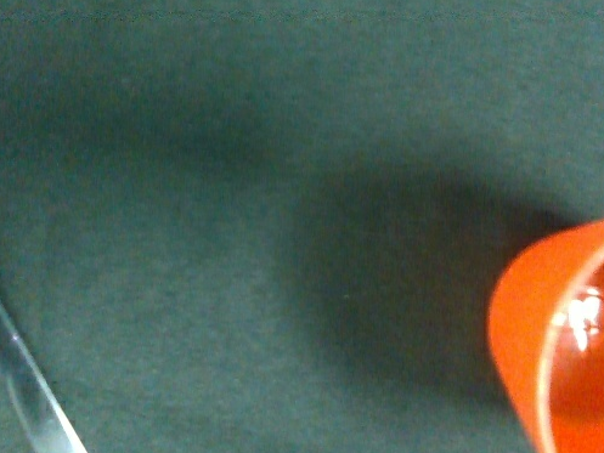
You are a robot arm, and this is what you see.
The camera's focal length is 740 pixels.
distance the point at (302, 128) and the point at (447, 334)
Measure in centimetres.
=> Around 7.6 centimetres.
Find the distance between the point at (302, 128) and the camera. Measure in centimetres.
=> Around 22.1 centimetres.
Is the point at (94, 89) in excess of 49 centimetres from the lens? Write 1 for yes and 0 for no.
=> 0
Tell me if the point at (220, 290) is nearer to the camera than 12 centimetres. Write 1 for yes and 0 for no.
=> 0
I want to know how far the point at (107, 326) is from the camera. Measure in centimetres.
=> Around 22.5 centimetres.
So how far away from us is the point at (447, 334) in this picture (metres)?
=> Around 0.222 metres.
